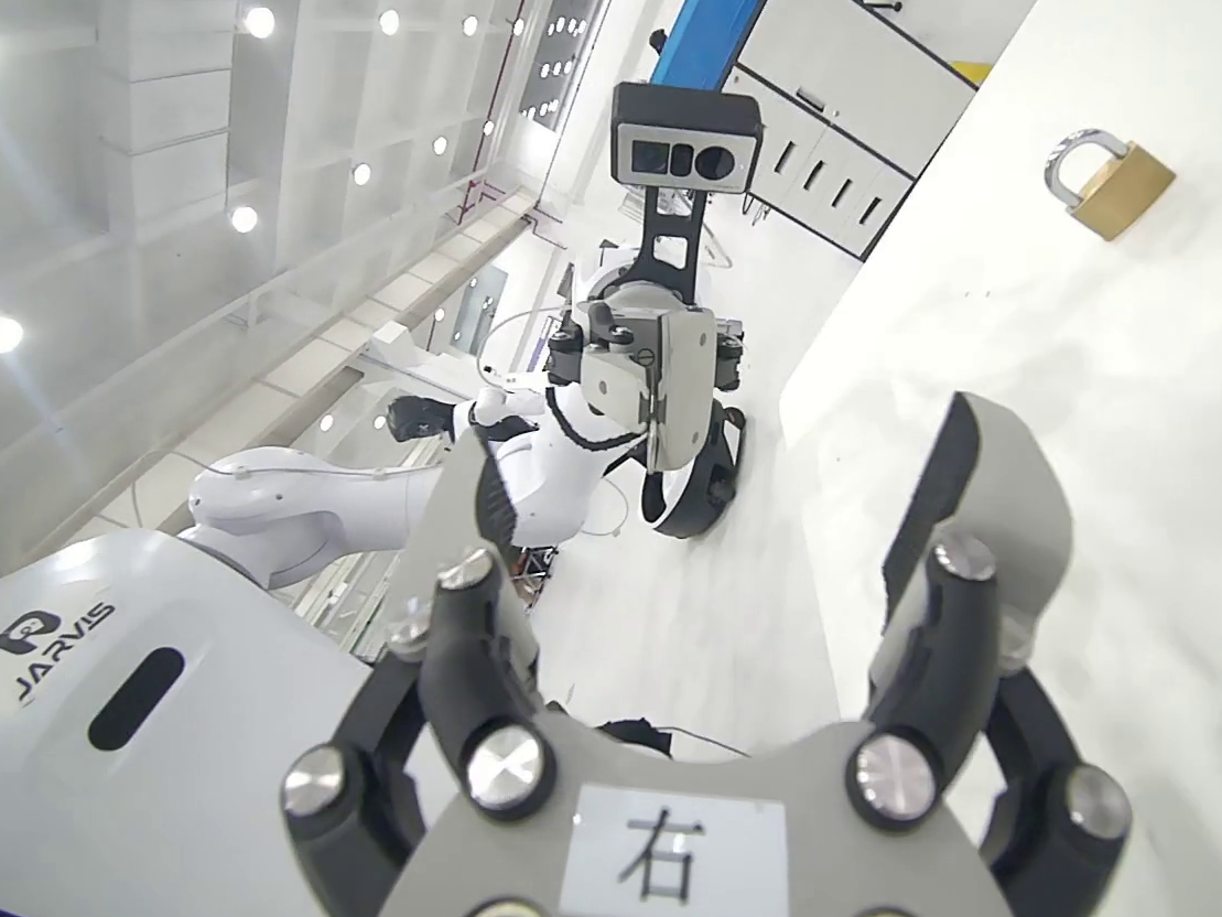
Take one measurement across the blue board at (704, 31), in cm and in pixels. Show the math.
Physical size ~ 23.3 cm
Edges: (677, 19), (736, 46)
Apparent size = sqrt((736 - 677)**2 + (46 - 19)**2) = 65 px
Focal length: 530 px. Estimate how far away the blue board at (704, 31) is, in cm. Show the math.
Distance from the camera = focal length * physical size / apparent size = 530 * 23.3 / 65 = 190.0 cm
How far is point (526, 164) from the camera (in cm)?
589.9
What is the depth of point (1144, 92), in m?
0.298
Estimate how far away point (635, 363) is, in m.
0.231
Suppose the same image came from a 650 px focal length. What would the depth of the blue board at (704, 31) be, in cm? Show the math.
Distance from the camera = focal length * physical size / apparent size = 650 * 23.3 / 65 = 233.0 cm
